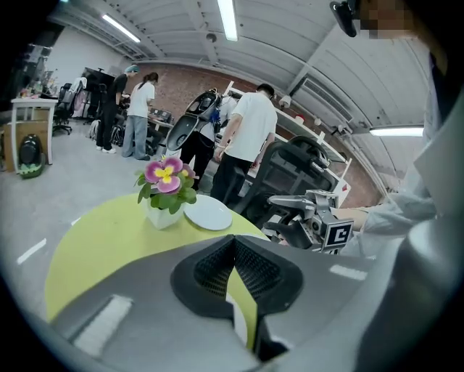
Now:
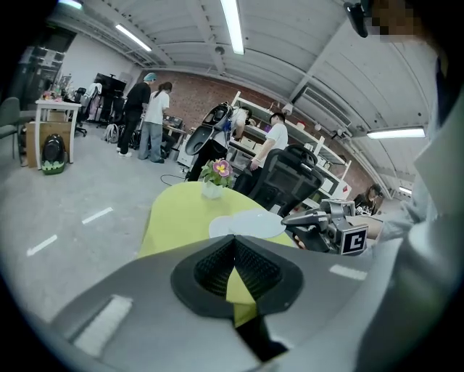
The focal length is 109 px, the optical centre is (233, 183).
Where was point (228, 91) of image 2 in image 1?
[220, 82]
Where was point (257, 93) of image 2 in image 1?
[252, 84]
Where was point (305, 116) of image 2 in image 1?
[304, 110]
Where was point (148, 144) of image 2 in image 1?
[132, 140]
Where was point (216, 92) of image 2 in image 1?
[208, 84]
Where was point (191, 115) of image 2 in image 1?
[180, 108]
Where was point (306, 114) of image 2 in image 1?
[305, 108]
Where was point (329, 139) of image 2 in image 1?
[329, 135]
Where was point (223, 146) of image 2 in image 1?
[210, 139]
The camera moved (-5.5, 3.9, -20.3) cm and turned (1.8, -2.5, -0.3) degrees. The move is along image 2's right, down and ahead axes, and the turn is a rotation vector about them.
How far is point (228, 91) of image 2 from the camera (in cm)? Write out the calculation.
In image 1: (220, 82)
Lens distortion: too large to triangulate
Depth ≈ 233.5 cm
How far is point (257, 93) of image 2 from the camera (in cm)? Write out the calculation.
In image 1: (252, 84)
Lens distortion: too large to triangulate
Depth ≈ 227.9 cm
